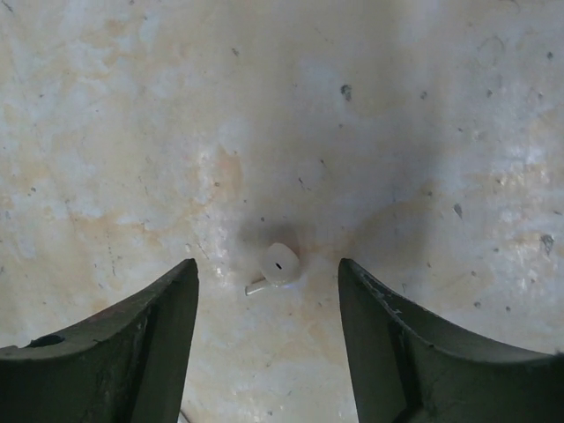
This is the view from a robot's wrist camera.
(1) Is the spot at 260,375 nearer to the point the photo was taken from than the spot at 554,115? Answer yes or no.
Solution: no
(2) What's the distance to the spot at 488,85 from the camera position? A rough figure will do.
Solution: 12 centimetres
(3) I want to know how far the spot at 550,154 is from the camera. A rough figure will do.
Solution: 12 centimetres
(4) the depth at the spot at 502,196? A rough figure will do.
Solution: 13 centimetres
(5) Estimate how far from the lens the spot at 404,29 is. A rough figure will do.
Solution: 12 centimetres
